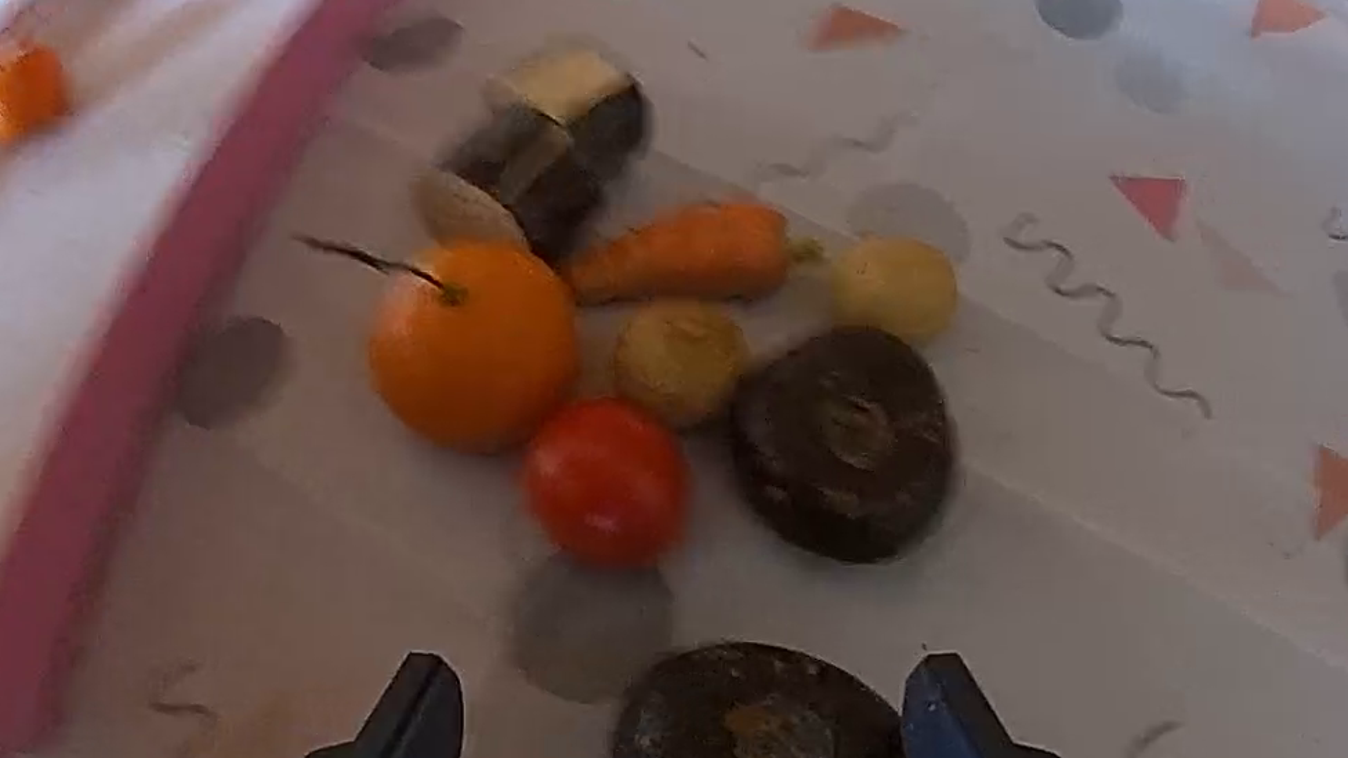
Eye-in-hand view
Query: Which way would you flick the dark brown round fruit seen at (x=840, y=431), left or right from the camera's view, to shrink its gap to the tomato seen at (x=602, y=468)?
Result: left
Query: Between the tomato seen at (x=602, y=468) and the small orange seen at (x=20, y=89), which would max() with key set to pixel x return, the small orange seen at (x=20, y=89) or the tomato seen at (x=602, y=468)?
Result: the tomato
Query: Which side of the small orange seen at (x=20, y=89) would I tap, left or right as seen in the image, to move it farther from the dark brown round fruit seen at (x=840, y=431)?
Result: right
